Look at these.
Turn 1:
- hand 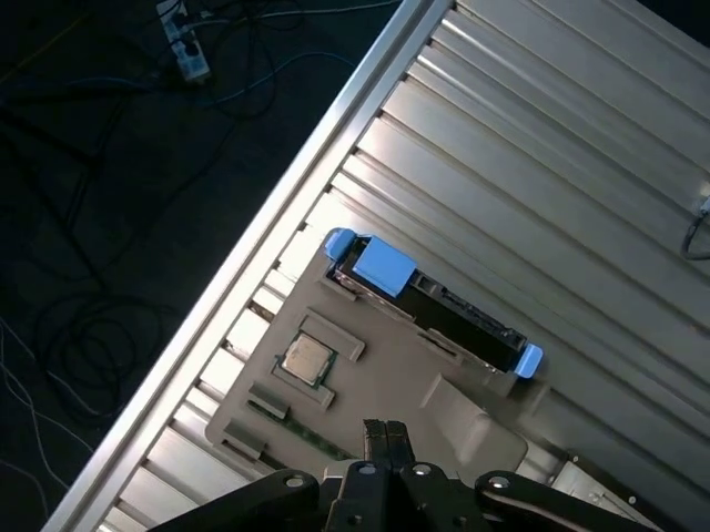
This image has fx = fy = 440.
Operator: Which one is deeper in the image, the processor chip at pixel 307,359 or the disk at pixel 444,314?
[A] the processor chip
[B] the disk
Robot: A
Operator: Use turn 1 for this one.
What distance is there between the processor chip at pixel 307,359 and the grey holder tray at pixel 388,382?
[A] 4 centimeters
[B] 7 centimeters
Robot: B
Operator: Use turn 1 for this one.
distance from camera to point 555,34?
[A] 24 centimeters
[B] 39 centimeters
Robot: B
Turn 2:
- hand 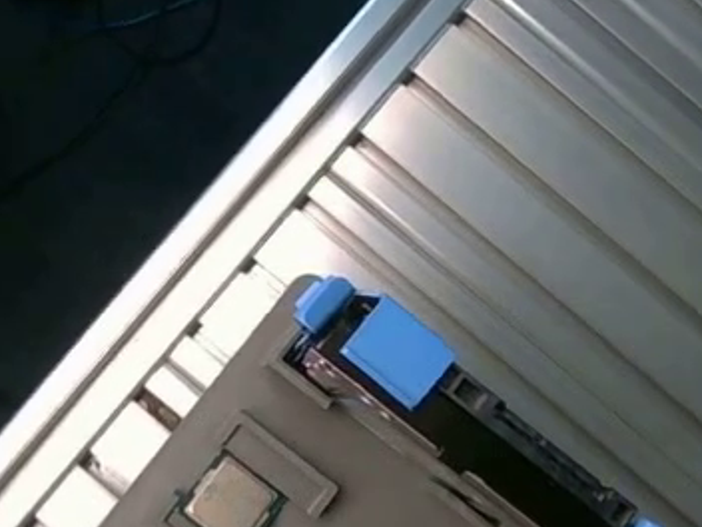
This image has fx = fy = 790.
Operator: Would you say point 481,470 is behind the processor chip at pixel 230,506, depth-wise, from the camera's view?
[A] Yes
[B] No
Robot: B
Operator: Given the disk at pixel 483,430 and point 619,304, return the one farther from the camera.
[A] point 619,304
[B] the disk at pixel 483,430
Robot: A
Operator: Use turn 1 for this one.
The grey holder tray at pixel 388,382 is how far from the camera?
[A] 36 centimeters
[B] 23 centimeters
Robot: A
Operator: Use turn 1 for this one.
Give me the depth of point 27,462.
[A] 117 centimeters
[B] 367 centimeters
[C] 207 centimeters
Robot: A
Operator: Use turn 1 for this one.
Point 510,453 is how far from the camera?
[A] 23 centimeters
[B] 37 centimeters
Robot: A
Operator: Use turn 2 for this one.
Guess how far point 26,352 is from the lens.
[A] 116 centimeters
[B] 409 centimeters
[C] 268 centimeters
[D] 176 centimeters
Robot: A
